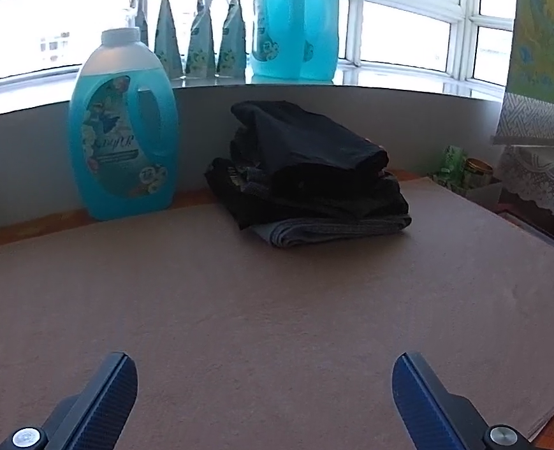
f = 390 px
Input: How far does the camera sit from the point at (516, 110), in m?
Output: 0.88
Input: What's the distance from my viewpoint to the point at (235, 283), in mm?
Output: 416
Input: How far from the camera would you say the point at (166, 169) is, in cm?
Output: 54
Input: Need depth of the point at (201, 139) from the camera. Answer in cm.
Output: 60
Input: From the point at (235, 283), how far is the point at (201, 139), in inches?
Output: 11
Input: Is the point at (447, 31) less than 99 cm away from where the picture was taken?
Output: No.
